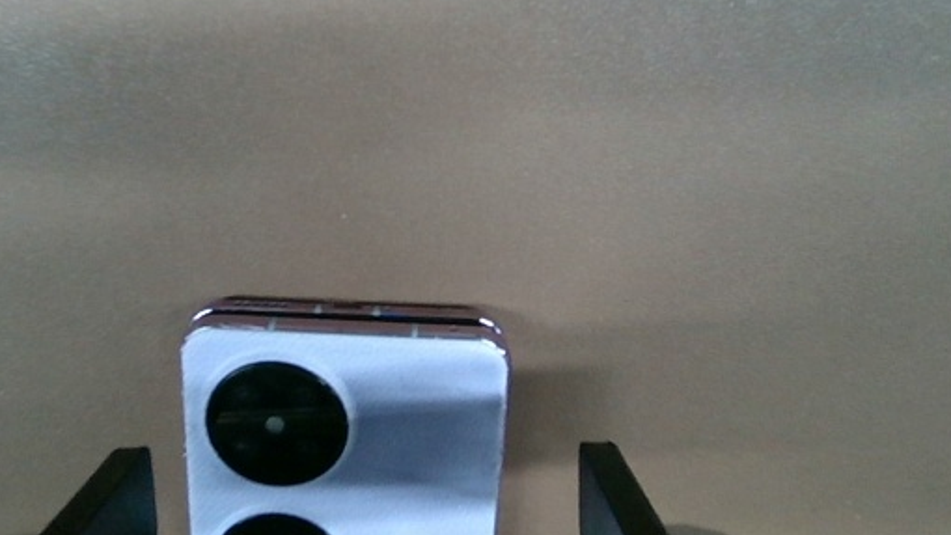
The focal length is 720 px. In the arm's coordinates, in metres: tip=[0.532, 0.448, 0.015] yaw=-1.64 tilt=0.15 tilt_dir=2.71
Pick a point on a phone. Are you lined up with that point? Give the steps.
Phone: pixel (351, 470)
Going straight down, the gripper lands at: (367, 457)
Offset right in the image ≈ -0.003 m
Offset up in the image ≈ 0.001 m
Image right, in the arm's axes = (cos(yaw), sin(yaw)) = (cos(-1.64), sin(-1.64)) = (-0.069, -0.998)
Image up, in the arm's axes = (-sin(yaw), cos(yaw)) = (0.998, -0.069)
Move = offset right × image right + offset up × image up = -0.003 × (-0.069, -0.998) + 0.001 × (0.998, -0.069) = (0.001, 0.003) m
Target = tip + move = (0.532, 0.448) + (0.001, 0.003) = (0.533, 0.451) m
Length of the move = √(0.001² + 0.003²) = 0.003 m
Lined up (within 0.02 m)? 0.003 < 0.02, so yes
